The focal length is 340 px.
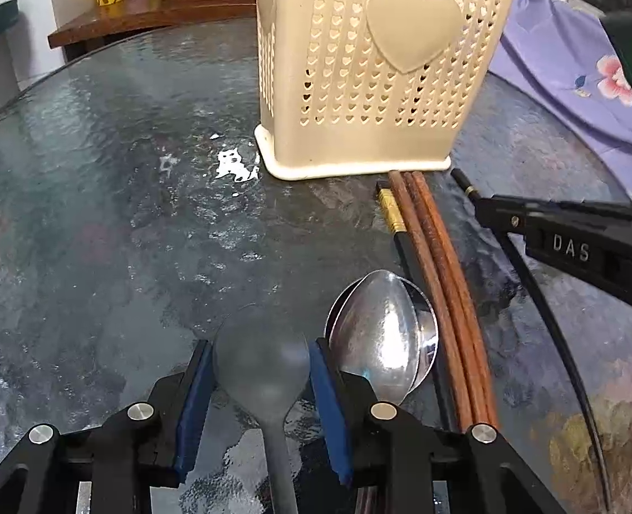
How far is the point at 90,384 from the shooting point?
4.20 inches

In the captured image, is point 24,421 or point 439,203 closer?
point 24,421

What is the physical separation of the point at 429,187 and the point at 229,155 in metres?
0.130

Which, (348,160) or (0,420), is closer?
(0,420)

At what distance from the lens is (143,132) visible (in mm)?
214

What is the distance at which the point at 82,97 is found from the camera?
0.815 feet

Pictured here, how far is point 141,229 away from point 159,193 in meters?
0.028

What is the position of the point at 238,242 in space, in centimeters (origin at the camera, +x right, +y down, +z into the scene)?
(-3.7, -0.7, 16.2)

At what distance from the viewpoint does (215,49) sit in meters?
0.341

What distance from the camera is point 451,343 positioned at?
0.454 ft

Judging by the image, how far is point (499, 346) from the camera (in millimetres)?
146

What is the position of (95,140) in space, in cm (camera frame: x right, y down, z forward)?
(-16.0, -8.8, 20.4)

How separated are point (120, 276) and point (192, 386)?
0.267ft

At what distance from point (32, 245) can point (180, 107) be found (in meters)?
0.160

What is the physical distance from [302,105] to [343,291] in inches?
3.64

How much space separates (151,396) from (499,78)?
60.0 cm

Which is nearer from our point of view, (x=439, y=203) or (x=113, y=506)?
(x=113, y=506)

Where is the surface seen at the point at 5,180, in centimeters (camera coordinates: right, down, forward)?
(-22.4, -5.8, 16.9)

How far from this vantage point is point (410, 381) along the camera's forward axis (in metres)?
0.118

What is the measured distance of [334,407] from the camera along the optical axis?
8.5 cm

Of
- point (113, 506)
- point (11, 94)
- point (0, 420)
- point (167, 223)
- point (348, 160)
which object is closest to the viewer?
point (113, 506)

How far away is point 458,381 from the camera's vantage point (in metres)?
0.128

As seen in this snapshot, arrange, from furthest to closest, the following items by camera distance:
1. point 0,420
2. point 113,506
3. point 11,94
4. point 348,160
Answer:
point 11,94
point 348,160
point 0,420
point 113,506
